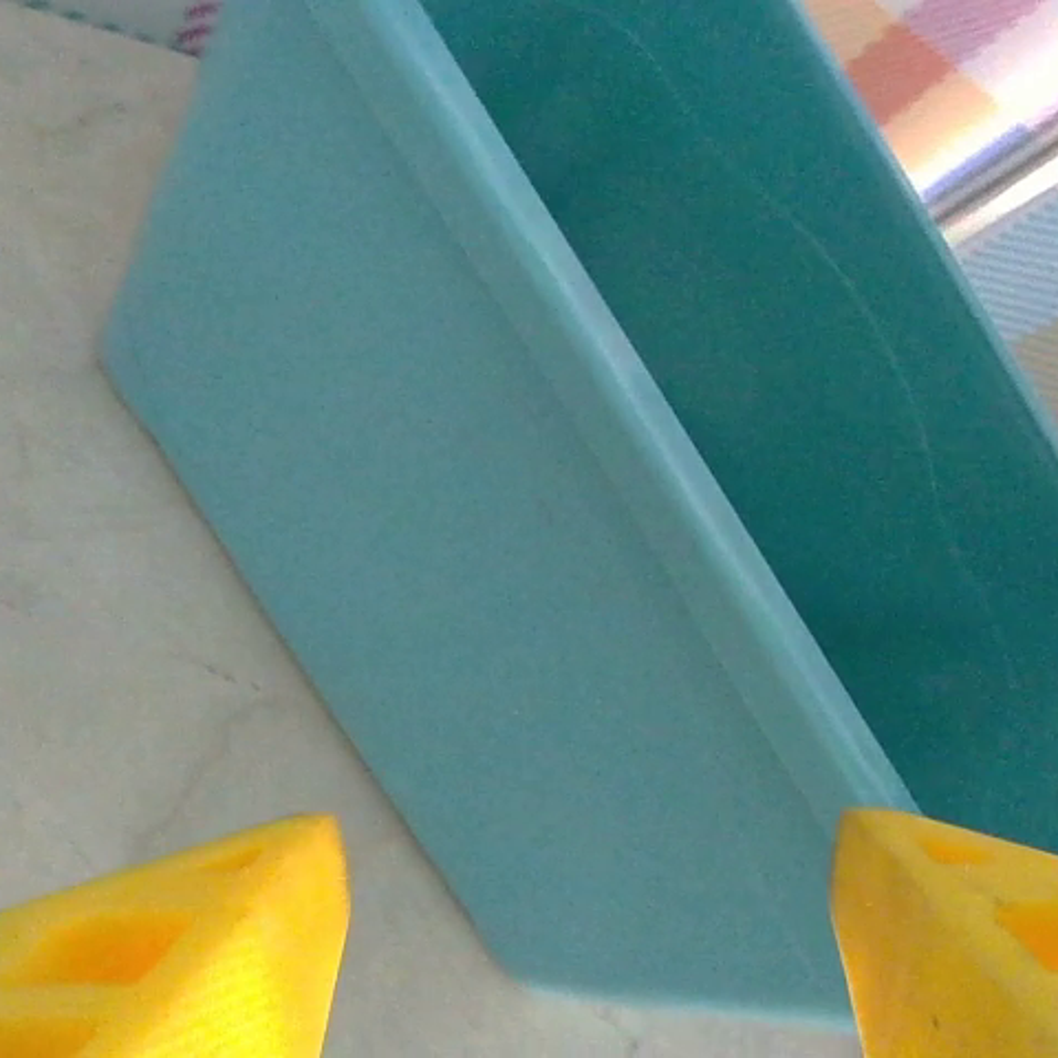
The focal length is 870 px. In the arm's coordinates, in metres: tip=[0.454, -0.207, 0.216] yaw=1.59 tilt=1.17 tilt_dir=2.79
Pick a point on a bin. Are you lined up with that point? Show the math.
Bin: at (560, 358)
Going straight down, the gripper lands at: (80, 989)
Offset right in the picture ≈ 0.004 m
Offset up in the picture ≈ 0.084 m
Picture right, in the arm's axes = (cos(yaw), sin(yaw)) = (cos(1.59), sin(1.59)) = (-0.019, 1.000)
Picture up, in the arm's axes = (-sin(yaw), cos(yaw)) = (-1.000, -0.019)
Move = offset right * picture right + offset up * picture up = 0.004 * (-0.019, 1.000) + 0.084 * (-1.000, -0.019) = (-0.084, 0.002) m
Target = tip + move = (0.454, -0.207) + (-0.084, 0.002) = (0.370, -0.205) m
Length of the move = sqrt((-0.084)^2 + 0.002^2) = 0.084 m
Lined up (within 0.02 m)? 0.084 >= 0.02, so no
